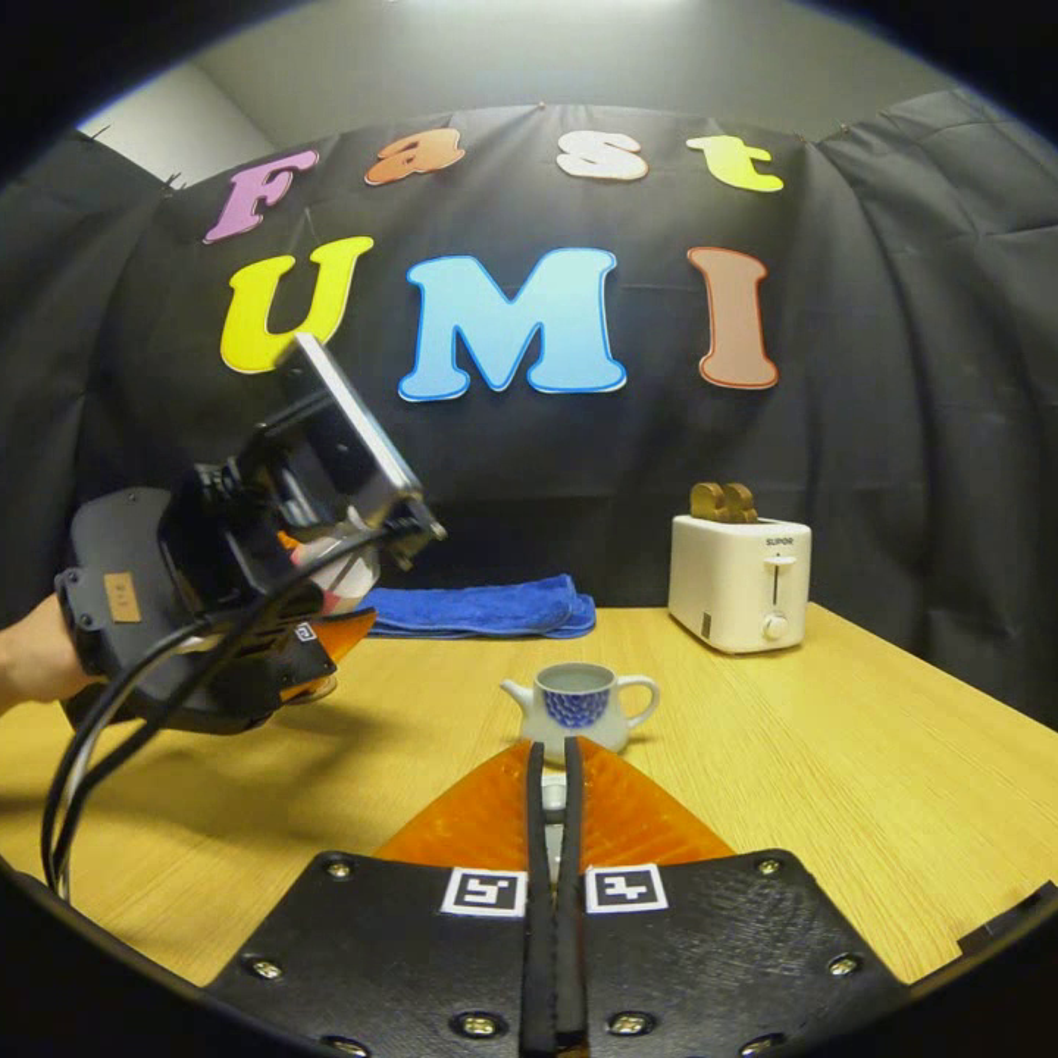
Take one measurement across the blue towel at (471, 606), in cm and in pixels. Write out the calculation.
Real size ≈ 30.9 cm
Opposite edges: (375, 608), (594, 605)
Size in pixels = √((594 - 375)² + (608 - 605)²) = 219 px
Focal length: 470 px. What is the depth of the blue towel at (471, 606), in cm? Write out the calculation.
Depth = focal length × real size / size in pixels = 470 × 30.9 / 219 = 66.3 cm
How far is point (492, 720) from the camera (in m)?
0.372
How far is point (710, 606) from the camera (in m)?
0.519
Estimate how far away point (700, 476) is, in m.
0.706
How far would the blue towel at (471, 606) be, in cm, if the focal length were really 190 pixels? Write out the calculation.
Depth = focal length × real size / size in pixels = 190 × 30.9 / 219 = 26.8 cm
